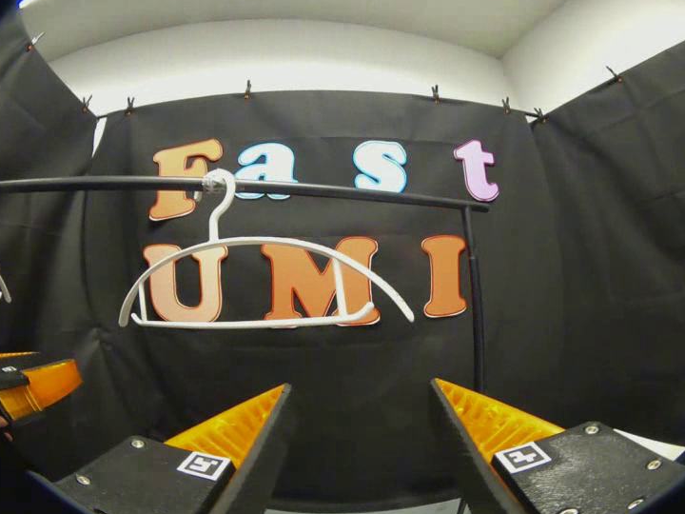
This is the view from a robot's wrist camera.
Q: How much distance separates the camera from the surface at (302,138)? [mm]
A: 1053 mm
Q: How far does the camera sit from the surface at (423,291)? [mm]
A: 1004 mm
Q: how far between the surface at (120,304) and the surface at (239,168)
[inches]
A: 28.8 in
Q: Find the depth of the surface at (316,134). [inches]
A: 41.7 in
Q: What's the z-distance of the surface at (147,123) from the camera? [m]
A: 0.991 m
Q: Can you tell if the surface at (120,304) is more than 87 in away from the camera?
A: no
